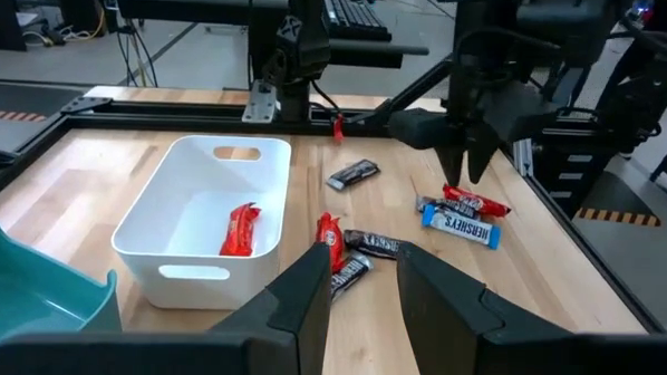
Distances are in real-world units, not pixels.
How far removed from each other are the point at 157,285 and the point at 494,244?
1.184ft

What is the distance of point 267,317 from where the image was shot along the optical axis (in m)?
0.06

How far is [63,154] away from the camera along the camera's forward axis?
523 mm

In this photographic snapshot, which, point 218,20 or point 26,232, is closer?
point 26,232

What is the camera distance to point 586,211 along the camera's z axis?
6.058ft

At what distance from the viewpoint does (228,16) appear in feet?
2.79

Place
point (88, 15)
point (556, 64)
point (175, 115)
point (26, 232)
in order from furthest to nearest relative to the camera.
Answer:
point (88, 15) > point (175, 115) > point (26, 232) > point (556, 64)

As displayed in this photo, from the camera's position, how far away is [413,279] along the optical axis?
0.09 meters

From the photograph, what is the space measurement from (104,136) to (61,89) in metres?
2.78

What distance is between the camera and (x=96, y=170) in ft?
1.64

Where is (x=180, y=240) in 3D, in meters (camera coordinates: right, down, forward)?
(-0.170, 0.059, 0.398)

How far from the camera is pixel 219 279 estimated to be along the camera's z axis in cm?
29.8

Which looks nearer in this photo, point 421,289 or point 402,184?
point 421,289

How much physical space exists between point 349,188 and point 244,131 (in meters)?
0.22

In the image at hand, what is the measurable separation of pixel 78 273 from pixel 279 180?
0.738 feet

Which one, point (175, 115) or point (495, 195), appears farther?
point (175, 115)

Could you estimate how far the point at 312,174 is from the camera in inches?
20.69

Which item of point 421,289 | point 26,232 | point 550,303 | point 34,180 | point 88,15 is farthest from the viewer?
point 88,15

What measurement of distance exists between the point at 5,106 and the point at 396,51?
9.347 feet

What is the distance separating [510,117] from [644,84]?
1.475ft

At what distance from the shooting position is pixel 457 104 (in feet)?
1.25

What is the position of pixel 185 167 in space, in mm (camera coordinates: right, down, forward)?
(-176, -23, 430)

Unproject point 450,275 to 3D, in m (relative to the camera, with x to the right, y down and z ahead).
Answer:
(0.026, 0.020, 0.081)
